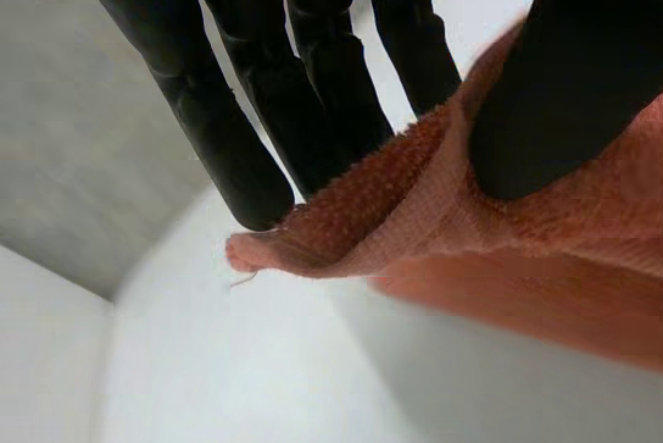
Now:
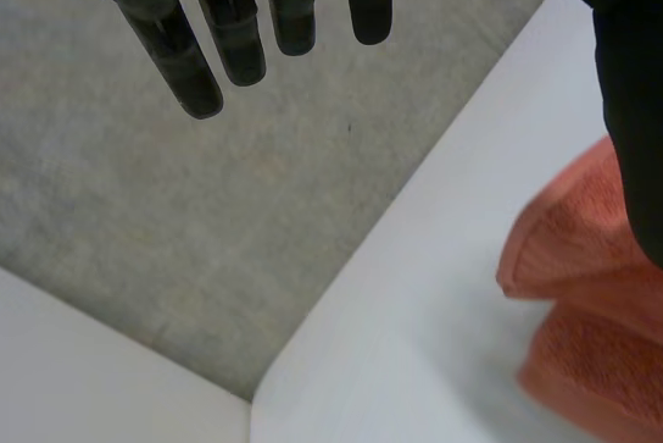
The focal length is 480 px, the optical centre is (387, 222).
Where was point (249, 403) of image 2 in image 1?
[109, 301]
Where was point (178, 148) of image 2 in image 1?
[34, 30]
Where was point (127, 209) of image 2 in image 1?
out of view
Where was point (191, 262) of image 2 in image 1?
[50, 157]
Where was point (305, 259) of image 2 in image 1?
[177, 166]
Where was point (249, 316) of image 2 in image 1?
[114, 218]
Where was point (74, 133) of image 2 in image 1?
out of view
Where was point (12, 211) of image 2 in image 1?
out of view
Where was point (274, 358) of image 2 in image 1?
[140, 261]
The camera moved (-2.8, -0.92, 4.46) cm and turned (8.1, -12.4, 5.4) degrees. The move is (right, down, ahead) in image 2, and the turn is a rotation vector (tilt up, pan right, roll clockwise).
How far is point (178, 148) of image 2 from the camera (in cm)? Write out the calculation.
Same point in image 1: (34, 30)
Lens distortion: small
With the camera's turn undone = (34, 30) rotated by (-8.1, 12.4, -5.4) degrees = (173, 147)
Parallax in x = 173 - 178 = -5 px, too small to triangulate
Depth: about 54.6 cm
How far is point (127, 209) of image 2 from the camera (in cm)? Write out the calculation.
Same point in image 1: out of view, so can't triangulate
Depth: about 54.6 cm
